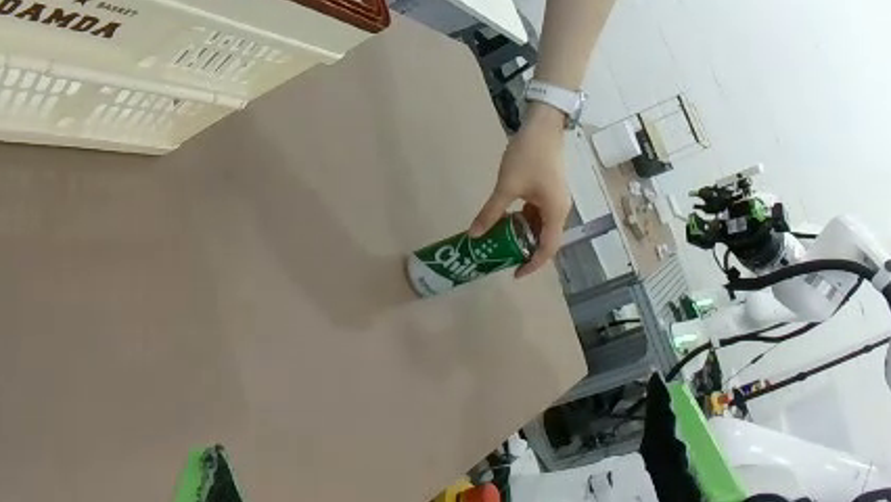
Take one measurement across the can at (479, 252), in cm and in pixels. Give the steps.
Actual size ≈ 14.0 cm
Endpoints: (408, 278), (532, 233)
Size in the image = √((532 - 408)² + (278 - 233)²) = 132 px
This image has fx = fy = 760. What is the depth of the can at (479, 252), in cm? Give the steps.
Depth = focal length · actual size / size in the image = 760 · 14.0 / 132 = 80.6 cm
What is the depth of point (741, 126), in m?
4.156
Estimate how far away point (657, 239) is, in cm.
298.2
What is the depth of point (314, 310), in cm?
64.5
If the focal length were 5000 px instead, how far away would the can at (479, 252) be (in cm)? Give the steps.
Depth = focal length · actual size / size in the image = 5000 · 14.0 / 132 = 530.3 cm
